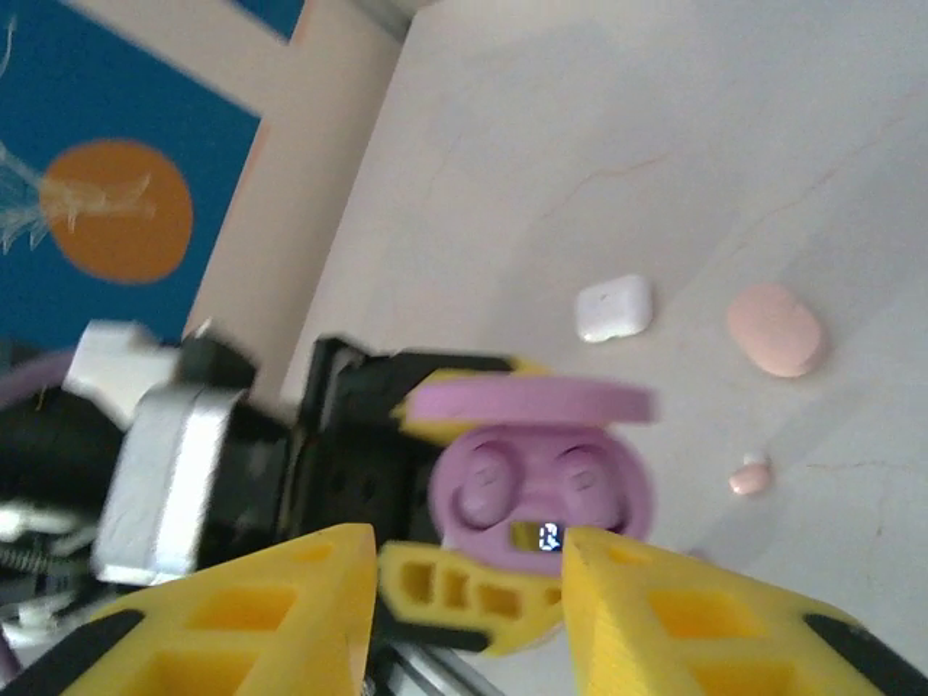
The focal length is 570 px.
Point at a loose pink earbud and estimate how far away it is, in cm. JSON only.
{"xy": [748, 476], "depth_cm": 32.7}
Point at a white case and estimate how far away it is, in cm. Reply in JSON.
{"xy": [612, 309], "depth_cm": 41.2}
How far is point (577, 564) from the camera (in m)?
0.084
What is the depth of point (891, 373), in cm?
30.1
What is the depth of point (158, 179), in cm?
68.0
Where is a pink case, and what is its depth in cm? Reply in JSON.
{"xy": [777, 328], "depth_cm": 32.4}
